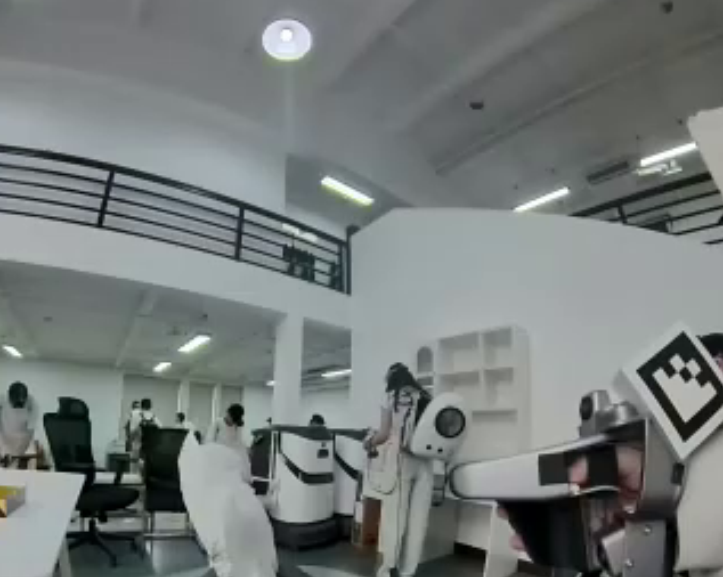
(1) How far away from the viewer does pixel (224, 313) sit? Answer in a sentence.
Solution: As far as I can tell, pixel (224, 313) is 4.4 meters from the camera.
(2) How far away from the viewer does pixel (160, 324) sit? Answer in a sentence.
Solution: As far as I can tell, pixel (160, 324) is 4.4 meters from the camera.
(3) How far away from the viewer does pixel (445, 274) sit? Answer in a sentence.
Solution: As far as I can tell, pixel (445, 274) is 3.6 meters from the camera.
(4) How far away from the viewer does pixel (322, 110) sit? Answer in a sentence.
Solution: As far as I can tell, pixel (322, 110) is 5.0 meters from the camera.
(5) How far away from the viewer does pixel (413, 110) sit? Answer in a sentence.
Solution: As far as I can tell, pixel (413, 110) is 5.7 meters from the camera.
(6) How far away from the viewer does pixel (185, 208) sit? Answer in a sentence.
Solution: As far as I can tell, pixel (185, 208) is 3.6 meters from the camera.
